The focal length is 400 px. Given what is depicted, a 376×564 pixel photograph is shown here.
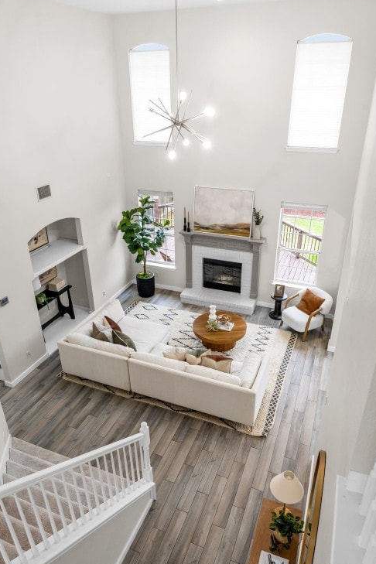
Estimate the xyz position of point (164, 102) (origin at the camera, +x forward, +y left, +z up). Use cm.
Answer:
(835, 49, 372)

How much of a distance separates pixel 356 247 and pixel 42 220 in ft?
16.9

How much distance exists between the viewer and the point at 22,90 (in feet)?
19.9

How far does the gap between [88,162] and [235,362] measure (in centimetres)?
473

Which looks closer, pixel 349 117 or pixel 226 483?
pixel 226 483

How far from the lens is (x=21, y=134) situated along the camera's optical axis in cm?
614

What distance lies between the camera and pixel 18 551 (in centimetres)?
272

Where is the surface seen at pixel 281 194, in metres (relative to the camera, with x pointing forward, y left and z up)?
(8.11, -1.88, 1.76)

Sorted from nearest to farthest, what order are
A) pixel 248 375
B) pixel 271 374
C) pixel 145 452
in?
1. pixel 145 452
2. pixel 248 375
3. pixel 271 374

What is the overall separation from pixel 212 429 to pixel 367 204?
417 centimetres

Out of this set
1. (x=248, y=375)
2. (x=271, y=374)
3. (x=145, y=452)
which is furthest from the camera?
(x=271, y=374)

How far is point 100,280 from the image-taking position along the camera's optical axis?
8868 millimetres

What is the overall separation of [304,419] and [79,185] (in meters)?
5.72

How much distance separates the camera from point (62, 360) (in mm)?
6776

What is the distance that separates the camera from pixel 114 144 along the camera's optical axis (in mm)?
8661

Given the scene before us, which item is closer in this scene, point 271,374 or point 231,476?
point 231,476

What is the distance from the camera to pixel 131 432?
5821 mm

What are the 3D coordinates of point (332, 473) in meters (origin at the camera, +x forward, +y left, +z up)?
(1.96, -0.71, -0.94)

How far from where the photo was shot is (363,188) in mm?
4844

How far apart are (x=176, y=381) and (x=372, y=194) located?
4.19 m

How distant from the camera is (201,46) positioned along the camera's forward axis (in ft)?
24.8

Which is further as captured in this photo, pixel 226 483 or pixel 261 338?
pixel 261 338

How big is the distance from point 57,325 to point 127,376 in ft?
9.16
